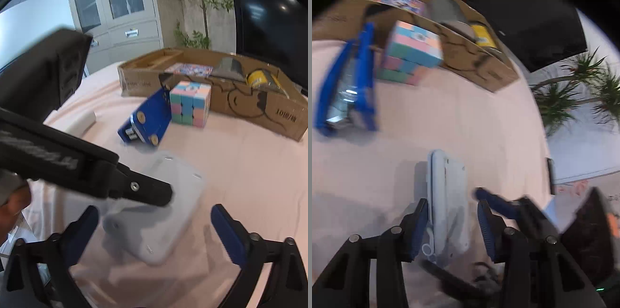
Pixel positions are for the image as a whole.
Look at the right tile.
Find which of pixel (459, 265) and pixel (387, 236) lies farther from the camera. Pixel (459, 265).
So how far away from us is pixel (561, 169) in this picture? Round it. Approx. 133 centimeters.
Which is closer: pixel (560, 105), pixel (445, 123)? Pixel (445, 123).
How far away from the viewer does pixel (491, 218) sit? Round it. Approx. 9 centimeters.
Check: pixel (570, 125) nearer than 200 centimeters to camera? True or false? True.
